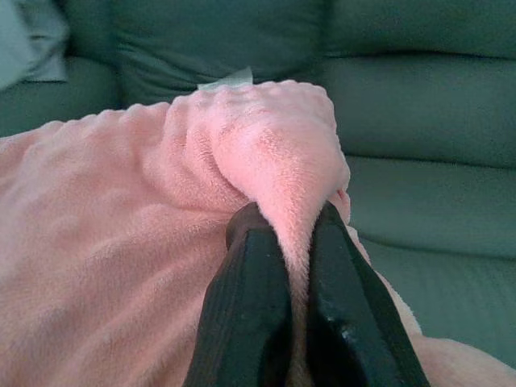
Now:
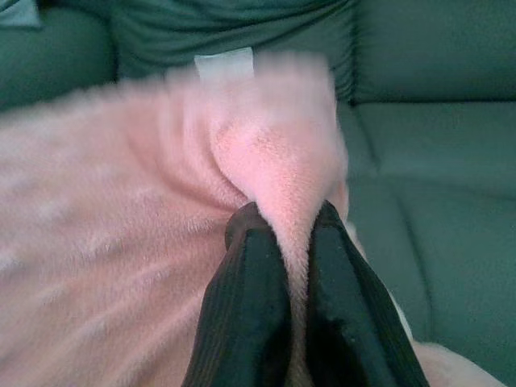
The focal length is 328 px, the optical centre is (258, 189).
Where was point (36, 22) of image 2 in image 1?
[62, 77]
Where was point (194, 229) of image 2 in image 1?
moved
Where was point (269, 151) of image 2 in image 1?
moved
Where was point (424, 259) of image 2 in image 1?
hidden
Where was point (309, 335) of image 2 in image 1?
on the gripper
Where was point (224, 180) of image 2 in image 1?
moved
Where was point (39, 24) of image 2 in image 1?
[65, 78]
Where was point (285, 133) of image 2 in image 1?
moved
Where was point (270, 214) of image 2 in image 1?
moved
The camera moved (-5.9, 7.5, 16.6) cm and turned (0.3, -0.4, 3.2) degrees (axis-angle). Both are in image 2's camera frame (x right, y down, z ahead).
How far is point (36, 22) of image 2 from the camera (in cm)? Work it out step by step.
Same point in image 1: (62, 77)
Lens distortion: small
With the camera's turn undone = (62, 77) rotated by (-0.3, 0.4, -3.2) degrees = (60, 90)
Parallax in y = 90 − 22 = 68 px
Pixels from centre = 90 − 189 = -99 px
Depth = (focal length × move down − pixels from centre × move ahead) ÷ parallax = (328 × 7.5 − (-99) × 16.6) ÷ 68 = (2460 − (-1643.4)) ÷ 68 = 4103.4 ÷ 68 = 60.3 cm
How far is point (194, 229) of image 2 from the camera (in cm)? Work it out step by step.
Same point in image 1: it moved, so can't triangulate
Depth by eye ≈ 10.3 cm
